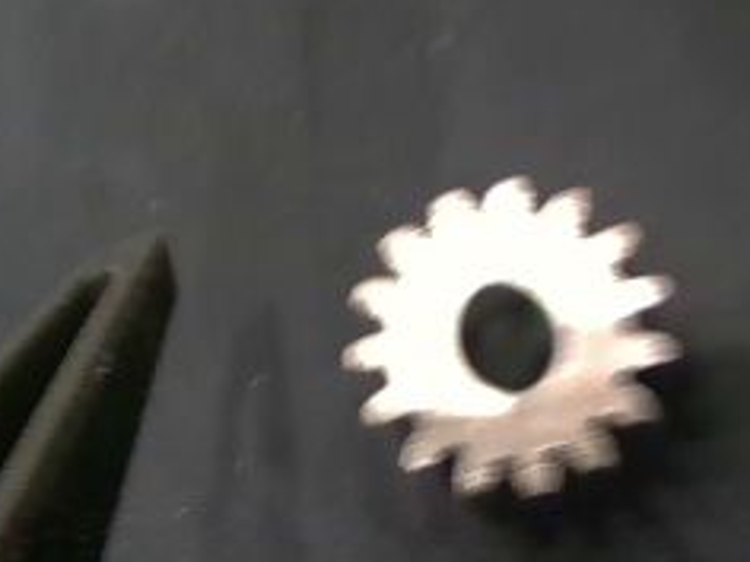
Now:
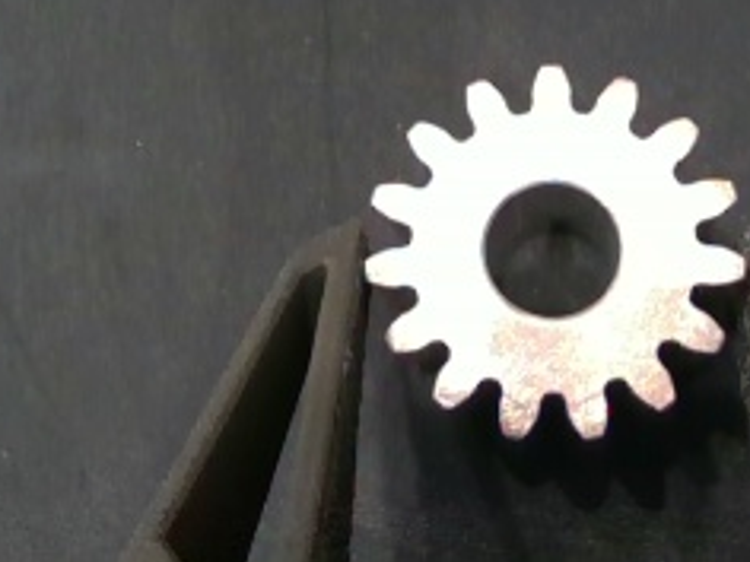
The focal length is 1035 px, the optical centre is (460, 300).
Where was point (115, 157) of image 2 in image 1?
[117, 222]
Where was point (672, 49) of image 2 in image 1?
[603, 124]
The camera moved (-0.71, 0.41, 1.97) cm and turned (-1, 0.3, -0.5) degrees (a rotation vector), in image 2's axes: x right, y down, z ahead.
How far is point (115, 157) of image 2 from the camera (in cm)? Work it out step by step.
Match in image 1: (117, 222)
Lens distortion: small
Corrected for the turn = (117, 222) rotated by (1, -0.3, 0.5) degrees = (111, 201)
Disparity in y = 201 - 157 = 44 px
Pixels from centre = 201 - 300 = -99 px
Depth = (focal length * move down - pixels from centre * move ahead) / disparity = (1035 * 0.41 - (-99) * 1.97) / 44 = (424.35 - (-195.03)) / 44 = 619.38 / 44 = 14.1 cm
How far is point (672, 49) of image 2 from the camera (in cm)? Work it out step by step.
Match in image 1: (603, 124)
Lens distortion: small
Corrected for the turn = (603, 124) rotated by (1, -0.3, 0.5) degrees = (600, 107)
Disparity in x = 600 - 672 = -72 px
Pixels from centre = 600 - 460 = 140 px
Depth = (focal length * move right - pixels from centre * move ahead) / disparity = (1035 * (-0.71) - 140 * 1.97) / (-72) = (-734.85 - 275.8) / (-72) = -1010.65 / (-72) = 14.0 cm
